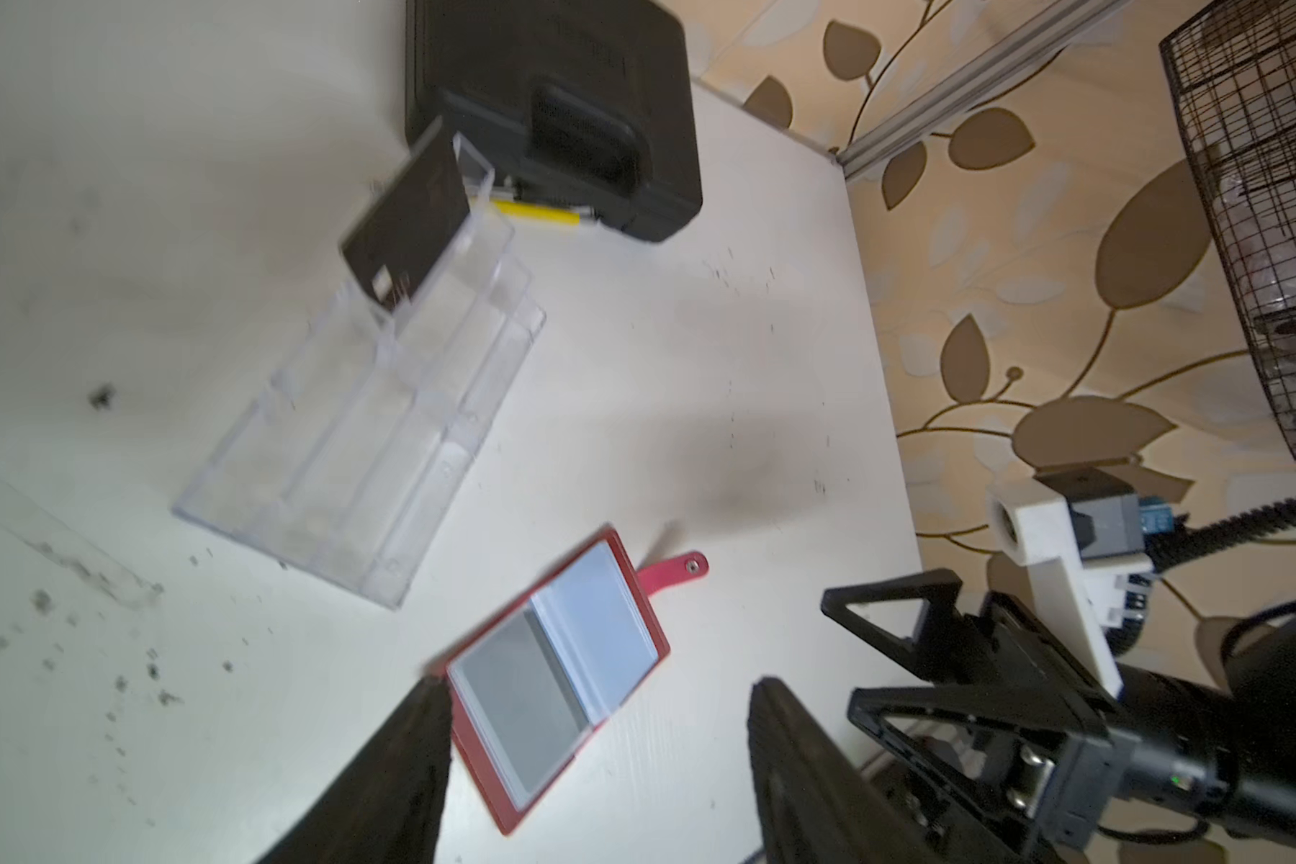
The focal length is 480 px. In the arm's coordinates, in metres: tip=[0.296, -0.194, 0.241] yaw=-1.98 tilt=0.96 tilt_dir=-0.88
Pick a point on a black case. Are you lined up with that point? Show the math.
Black case: at (559, 82)
Spot straight below the gripper: (392, 649)
Error right in the image ≈ 0.045 m
Error up in the image ≈ 0.343 m
Image right, in the arm's axes = (cos(yaw), sin(yaw)) = (cos(-1.98), sin(-1.98)) = (-0.398, -0.917)
Image up, in the arm's axes = (-sin(yaw), cos(yaw)) = (0.917, -0.398)
Move = error right × image right + error up × image up = 0.045 × (-0.398, -0.917) + 0.343 × (0.917, -0.398) = (0.297, -0.178) m
Target = tip + move = (0.296, -0.194) + (0.297, -0.178) = (0.593, -0.372) m
Length of the move = √(0.297² + (-0.178)²) = 0.346 m
Lined up (within 0.02 m)? 0.346 ≥ 0.02, so no
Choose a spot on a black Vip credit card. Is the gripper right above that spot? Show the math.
Black Vip credit card: at (405, 229)
Spot straight below the gripper: (392, 649)
Error right in the image ≈ -0.038 m (measured parallel to the ground, though from here the point appears right of the landing spot)
Error up in the image ≈ 0.172 m
Image right, in the arm's axes = (cos(yaw), sin(yaw)) = (cos(-1.98), sin(-1.98)) = (-0.398, -0.917)
Image up, in the arm's axes = (-sin(yaw), cos(yaw)) = (0.917, -0.398)
Move = error right × image right + error up × image up = -0.038 × (-0.398, -0.917) + 0.172 × (0.917, -0.398) = (0.173, -0.034) m
Target = tip + move = (0.296, -0.194) + (0.173, -0.034) = (0.469, -0.228) m
Length of the move = √(0.173² + (-0.034)²) = 0.176 m
Lined up (within 0.02 m)? 0.176 ≥ 0.02, so no
